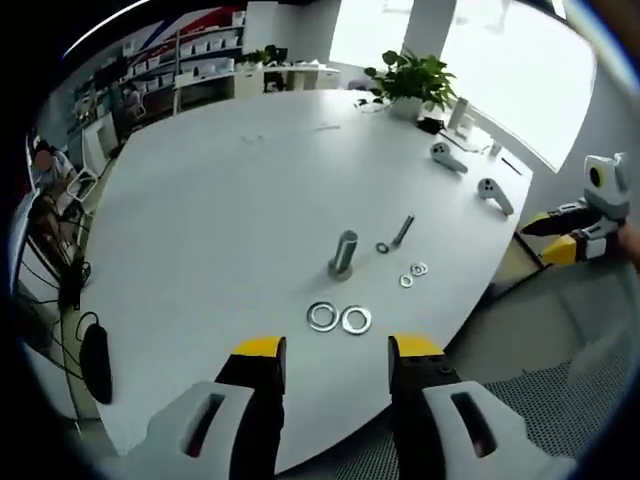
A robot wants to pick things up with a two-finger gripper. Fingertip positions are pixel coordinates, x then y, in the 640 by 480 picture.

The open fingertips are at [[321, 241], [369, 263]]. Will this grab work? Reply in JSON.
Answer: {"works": true}

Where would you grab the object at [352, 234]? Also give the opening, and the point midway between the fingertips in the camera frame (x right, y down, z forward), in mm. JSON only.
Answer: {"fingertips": [[323, 247], [364, 261]], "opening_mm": 49, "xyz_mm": [10, 12, 240]}

